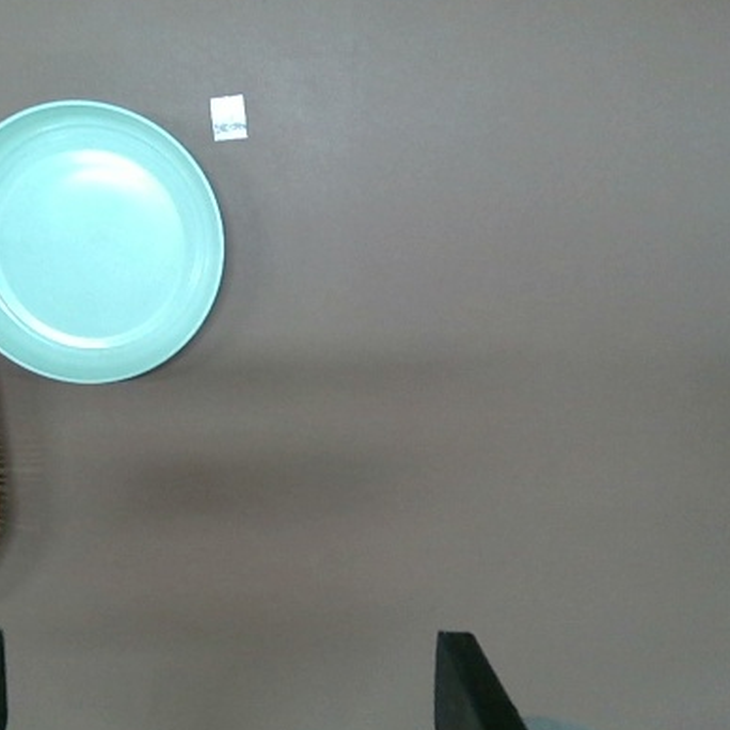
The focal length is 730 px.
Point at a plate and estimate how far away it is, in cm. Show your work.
Pixel: (81, 222)
Edges: (82, 100), (82, 382)
Span in the image = 382 - 100 = 282 px
Real span ≈ 19.8 cm
Depth = focal length · real span / span in the image = 730 · 19.8 / 282 = 51.3 cm
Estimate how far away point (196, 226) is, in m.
0.526
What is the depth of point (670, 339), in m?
0.559
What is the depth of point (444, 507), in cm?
58.4
